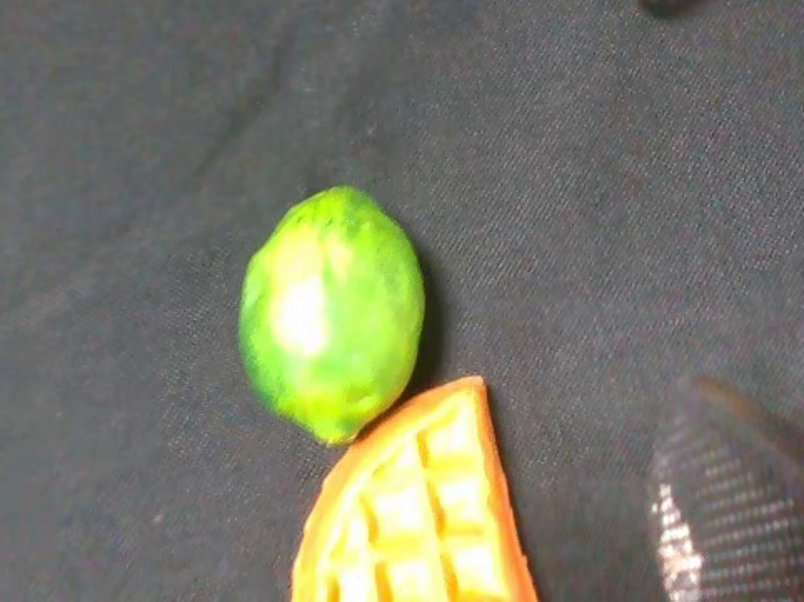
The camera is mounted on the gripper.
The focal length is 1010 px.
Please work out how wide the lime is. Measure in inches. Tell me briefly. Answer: The lime is roughly 2.7 inches across.
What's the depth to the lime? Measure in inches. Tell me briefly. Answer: The distance between the lens and the lime is 13.2 inches.
